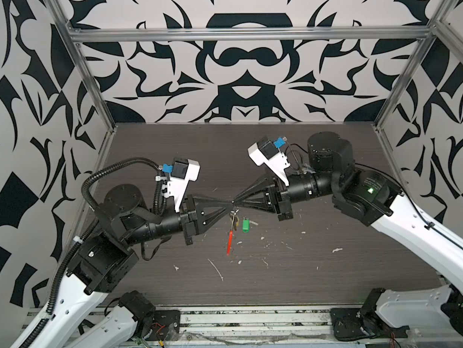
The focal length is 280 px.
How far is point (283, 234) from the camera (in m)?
0.918
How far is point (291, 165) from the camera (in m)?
0.517
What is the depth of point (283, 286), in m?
0.817
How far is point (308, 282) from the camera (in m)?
0.818
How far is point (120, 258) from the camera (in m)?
0.453
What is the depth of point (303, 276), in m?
0.833
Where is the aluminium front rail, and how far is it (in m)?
(228, 323), 0.761 m
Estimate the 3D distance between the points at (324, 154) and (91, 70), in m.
0.961
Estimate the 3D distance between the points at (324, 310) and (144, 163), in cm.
65.3
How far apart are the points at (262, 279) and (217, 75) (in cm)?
73.7
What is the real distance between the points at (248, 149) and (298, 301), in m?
0.527
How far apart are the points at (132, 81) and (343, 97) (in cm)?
85.8
